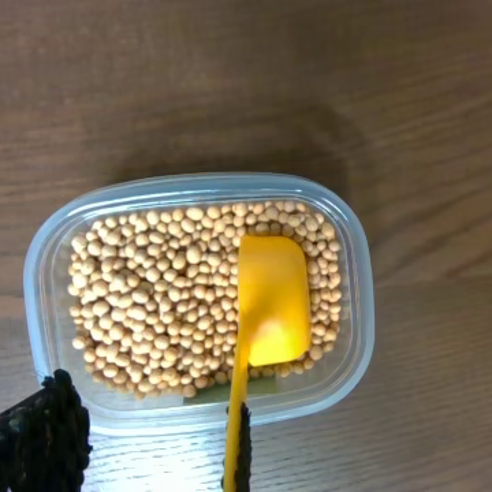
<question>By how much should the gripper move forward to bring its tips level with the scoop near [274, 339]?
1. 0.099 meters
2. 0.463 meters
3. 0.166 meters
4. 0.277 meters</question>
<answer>1</answer>
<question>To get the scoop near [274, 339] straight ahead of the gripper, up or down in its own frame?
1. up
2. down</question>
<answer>2</answer>
